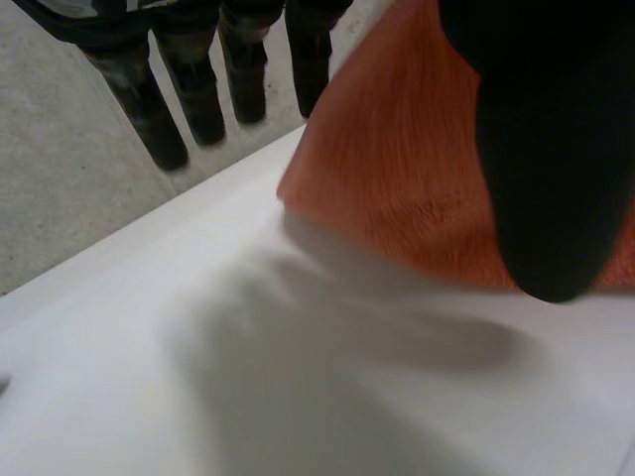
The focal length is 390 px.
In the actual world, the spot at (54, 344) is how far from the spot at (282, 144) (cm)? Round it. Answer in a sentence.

The distance from the spot at (54, 344) to the spot at (282, 144) is 39 cm.

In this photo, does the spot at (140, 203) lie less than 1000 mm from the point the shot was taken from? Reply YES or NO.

YES

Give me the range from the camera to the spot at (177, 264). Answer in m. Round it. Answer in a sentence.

Along the camera's viewing axis, the spot at (177, 264) is 0.29 m out.

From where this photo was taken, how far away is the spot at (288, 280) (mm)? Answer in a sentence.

From the viewpoint of this photo, the spot at (288, 280) is 204 mm away.

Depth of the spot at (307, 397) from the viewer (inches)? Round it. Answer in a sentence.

The distance from the camera to the spot at (307, 397) is 5 in.

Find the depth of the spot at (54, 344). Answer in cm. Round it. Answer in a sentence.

The spot at (54, 344) appears at a camera distance of 25 cm.

